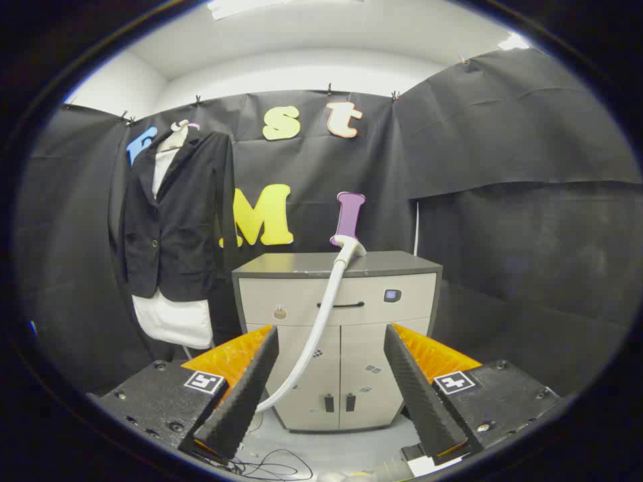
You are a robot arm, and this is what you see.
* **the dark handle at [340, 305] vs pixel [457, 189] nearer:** the dark handle at [340, 305]
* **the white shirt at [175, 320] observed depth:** 52 cm
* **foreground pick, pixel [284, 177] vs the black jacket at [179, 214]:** the black jacket at [179, 214]
